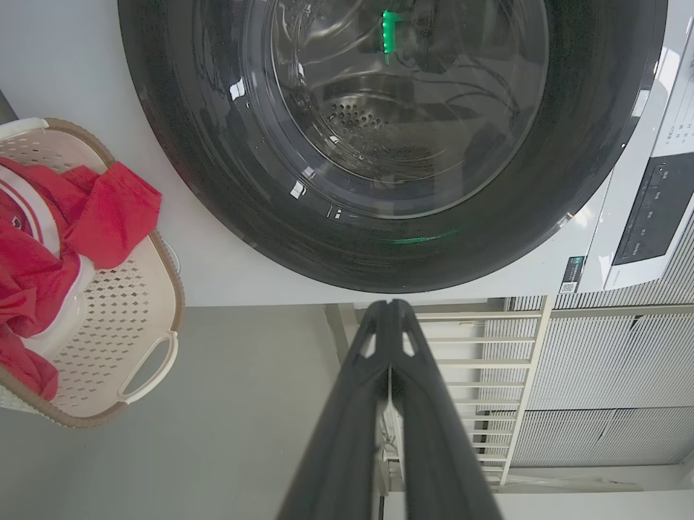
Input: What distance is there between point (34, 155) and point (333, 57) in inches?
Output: approx. 12.8 inches
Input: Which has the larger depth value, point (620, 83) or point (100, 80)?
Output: point (100, 80)
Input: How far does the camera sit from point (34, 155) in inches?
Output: approx. 15.1 inches
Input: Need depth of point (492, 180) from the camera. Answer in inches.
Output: approx. 16.1 inches
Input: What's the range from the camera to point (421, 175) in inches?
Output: approx. 17.6 inches
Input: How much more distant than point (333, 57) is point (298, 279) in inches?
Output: approx. 4.2 inches
